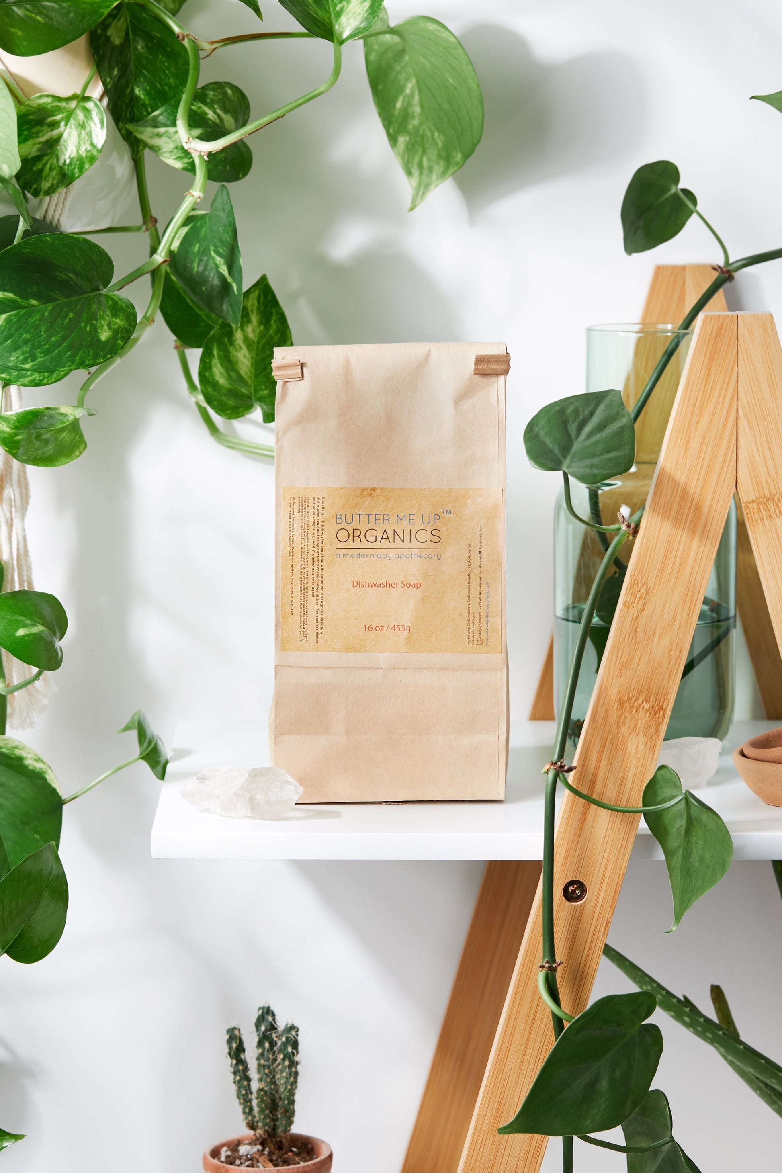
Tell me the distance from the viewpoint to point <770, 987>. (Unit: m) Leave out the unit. 0.763
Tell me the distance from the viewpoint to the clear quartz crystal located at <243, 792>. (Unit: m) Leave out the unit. 0.590
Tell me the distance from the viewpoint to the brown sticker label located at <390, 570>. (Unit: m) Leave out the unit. 0.601
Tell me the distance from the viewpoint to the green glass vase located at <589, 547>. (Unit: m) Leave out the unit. 0.657
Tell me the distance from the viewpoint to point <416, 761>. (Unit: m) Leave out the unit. 0.606
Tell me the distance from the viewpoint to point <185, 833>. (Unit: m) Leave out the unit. 0.583
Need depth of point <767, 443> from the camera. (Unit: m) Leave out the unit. 0.573
